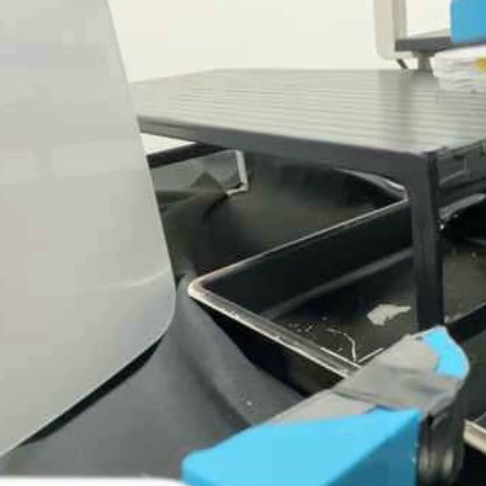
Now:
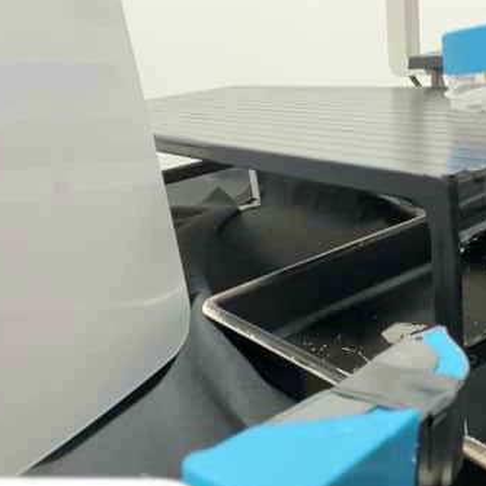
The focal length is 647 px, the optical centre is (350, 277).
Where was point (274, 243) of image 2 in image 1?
[260, 227]
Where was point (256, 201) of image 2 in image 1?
[244, 186]
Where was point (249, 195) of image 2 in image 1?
[237, 180]
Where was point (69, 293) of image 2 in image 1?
[53, 273]
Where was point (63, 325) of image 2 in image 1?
[47, 305]
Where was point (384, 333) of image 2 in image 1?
[369, 315]
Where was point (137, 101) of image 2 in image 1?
[122, 82]
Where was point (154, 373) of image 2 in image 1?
[142, 352]
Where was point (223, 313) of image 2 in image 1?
[208, 294]
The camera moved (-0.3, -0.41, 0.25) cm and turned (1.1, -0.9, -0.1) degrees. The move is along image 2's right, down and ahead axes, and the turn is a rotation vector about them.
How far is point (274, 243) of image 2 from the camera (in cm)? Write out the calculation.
Match in image 1: (260, 227)
Lens distortion: small
Corrected for the turn = (260, 227) rotated by (-1.1, 0.9, 0.1) degrees = (271, 239)
Shift in y = 239 - 243 = -4 px, too small to triangulate
Depth ≈ 65.1 cm
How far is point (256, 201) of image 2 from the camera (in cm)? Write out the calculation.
Match in image 1: (244, 186)
Lens distortion: small
Corrected for the turn = (244, 186) rotated by (-1.1, 0.9, 0.1) degrees = (255, 199)
Shift in y = 199 - 201 = -2 px, too small to triangulate
Depth ≈ 80.1 cm
